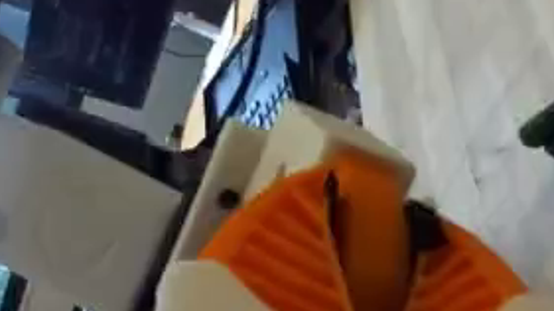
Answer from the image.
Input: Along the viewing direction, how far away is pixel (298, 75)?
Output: 786 mm
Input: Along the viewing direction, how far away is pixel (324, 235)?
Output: 173 mm
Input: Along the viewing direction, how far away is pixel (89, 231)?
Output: 293 mm
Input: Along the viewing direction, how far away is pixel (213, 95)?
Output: 1149 mm
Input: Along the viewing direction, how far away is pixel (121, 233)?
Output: 291 mm
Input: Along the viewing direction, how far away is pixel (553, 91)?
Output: 394 mm
